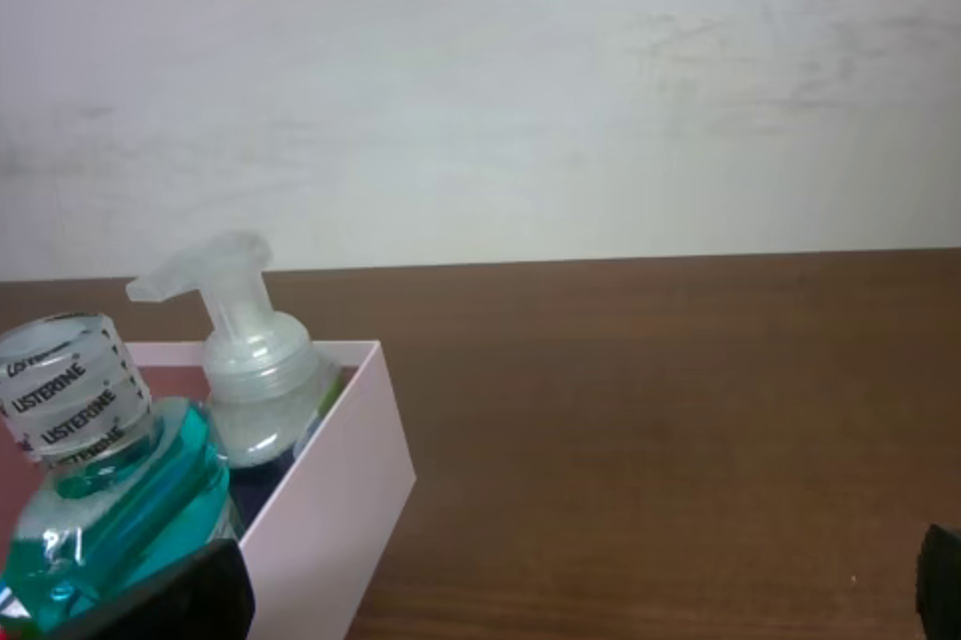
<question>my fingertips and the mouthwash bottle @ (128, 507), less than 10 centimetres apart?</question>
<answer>No</answer>
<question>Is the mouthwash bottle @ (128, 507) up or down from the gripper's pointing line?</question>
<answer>Down</answer>
